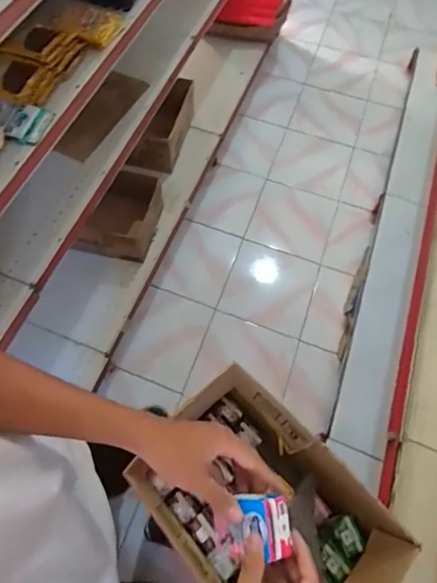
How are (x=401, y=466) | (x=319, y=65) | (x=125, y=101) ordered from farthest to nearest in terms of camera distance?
(x=319, y=65) > (x=125, y=101) > (x=401, y=466)

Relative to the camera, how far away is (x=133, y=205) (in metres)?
1.406

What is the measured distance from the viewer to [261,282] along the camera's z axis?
1.654 meters

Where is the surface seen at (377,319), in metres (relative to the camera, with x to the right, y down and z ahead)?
(0.492, 0.065, 1.464)

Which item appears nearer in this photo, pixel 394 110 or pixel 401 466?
pixel 401 466

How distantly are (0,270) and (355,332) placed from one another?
1.044 m

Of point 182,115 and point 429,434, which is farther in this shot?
point 182,115

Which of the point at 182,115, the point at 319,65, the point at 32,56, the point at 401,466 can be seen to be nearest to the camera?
the point at 32,56

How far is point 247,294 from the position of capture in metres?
1.633

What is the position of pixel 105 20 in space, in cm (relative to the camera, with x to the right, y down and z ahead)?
(-24.1, -58.5, 88.9)

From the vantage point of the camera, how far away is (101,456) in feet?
3.746

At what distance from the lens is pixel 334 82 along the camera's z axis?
80.19 inches

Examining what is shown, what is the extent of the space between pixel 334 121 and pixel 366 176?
1.049 feet

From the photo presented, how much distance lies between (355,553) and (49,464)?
554mm

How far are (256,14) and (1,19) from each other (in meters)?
1.575

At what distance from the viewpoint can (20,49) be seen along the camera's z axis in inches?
31.30

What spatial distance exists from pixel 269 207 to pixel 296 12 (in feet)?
4.328

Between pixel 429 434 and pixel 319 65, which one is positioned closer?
pixel 429 434

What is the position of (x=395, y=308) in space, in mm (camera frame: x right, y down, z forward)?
(538, 31, 1432)

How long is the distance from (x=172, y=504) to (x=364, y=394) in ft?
2.323

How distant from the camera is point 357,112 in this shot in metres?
1.953

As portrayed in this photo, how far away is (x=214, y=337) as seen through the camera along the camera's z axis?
5.145ft

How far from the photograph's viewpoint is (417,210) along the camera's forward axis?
1527 millimetres
